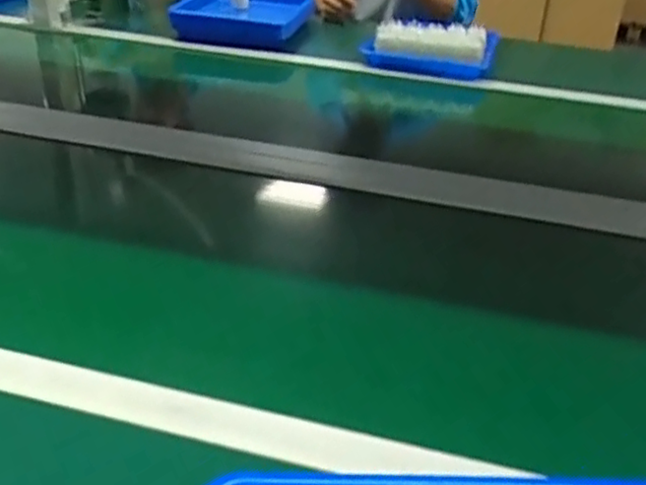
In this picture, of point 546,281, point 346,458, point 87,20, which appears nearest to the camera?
point 346,458

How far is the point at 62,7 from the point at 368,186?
92.1cm

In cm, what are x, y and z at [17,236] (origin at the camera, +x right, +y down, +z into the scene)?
(-32.5, -0.7, 72.1)

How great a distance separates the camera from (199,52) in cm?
150.9

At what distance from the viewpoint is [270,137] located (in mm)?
2427

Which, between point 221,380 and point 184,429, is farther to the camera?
point 221,380

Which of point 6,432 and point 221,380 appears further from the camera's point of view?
point 221,380

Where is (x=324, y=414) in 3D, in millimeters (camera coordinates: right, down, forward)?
(2, 193, 761)

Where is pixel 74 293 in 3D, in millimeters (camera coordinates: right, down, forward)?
(-269, 55, 733)

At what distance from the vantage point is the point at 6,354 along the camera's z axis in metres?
0.541

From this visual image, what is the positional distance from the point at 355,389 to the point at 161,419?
0.309 m

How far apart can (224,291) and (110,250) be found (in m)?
0.130

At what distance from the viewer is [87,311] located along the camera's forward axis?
737mm

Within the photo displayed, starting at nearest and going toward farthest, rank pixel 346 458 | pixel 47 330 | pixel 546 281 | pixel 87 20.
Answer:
pixel 346 458 < pixel 47 330 < pixel 546 281 < pixel 87 20

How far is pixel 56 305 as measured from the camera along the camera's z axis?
73.1cm

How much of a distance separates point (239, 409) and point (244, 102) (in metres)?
1.960

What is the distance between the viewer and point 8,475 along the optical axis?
453 mm

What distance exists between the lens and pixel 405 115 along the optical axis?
2024 millimetres

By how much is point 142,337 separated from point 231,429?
0.967ft

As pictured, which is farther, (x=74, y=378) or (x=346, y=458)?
(x=74, y=378)

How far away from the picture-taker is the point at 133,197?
6.112 feet

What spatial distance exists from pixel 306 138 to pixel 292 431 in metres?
1.888

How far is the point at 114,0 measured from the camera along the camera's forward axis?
169.5cm
